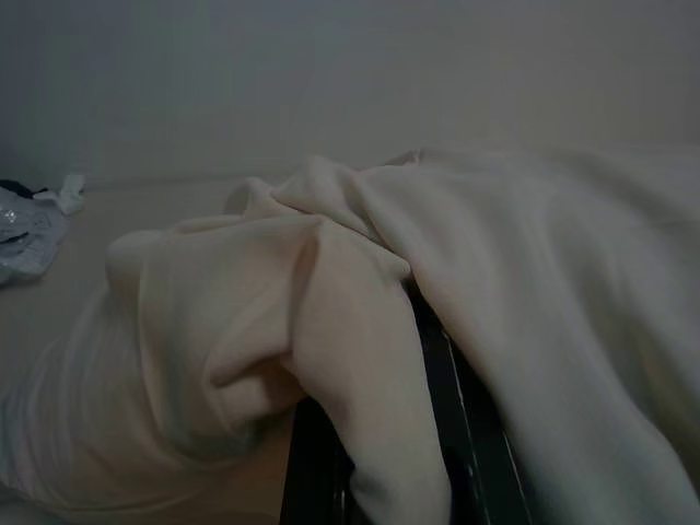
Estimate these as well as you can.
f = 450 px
**Question:** closer one? point 384,268 / point 72,234
**Answer:** point 384,268

**Question:** Looking at this photo, what's the depth of point 568,328 (cm)? No need to be exact. Just the number.
**Answer:** 8

**Question:** How do point 625,296 and point 326,401 compare, which is closer to the camera?
**Answer:** point 326,401

